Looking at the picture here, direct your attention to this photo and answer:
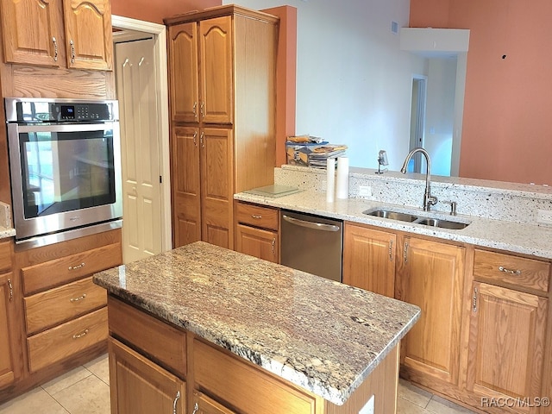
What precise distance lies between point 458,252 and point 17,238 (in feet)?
7.53

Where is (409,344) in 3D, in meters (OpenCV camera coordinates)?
(0.76, 0.78, 2.65)

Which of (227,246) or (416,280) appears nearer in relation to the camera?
(416,280)

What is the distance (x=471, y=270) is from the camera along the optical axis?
2355 mm

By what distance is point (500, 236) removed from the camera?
7.70ft

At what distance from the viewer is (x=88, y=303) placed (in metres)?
2.86

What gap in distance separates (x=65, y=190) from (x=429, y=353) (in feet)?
7.33

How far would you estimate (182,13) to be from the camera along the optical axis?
367 centimetres

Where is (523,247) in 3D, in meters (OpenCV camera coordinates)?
(1.16, 0.19, 2.18)

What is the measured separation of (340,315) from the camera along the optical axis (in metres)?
1.44

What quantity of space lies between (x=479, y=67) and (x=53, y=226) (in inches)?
232

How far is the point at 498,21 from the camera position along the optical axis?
6.16 meters

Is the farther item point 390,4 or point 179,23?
point 390,4

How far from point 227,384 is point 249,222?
2.09 m

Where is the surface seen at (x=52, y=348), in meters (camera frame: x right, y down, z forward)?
(-1.29, 0.81, 2.69)

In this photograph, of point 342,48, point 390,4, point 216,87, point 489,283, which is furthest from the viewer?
point 390,4

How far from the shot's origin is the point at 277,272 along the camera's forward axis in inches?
71.8

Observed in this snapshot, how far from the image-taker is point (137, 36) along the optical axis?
3.79 metres

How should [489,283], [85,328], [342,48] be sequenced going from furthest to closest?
[342,48] > [85,328] > [489,283]

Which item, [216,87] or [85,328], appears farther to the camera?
[216,87]

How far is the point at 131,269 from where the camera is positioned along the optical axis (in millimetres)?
1819

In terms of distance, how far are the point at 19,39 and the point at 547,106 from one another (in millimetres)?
5911

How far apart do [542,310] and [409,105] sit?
5562 millimetres
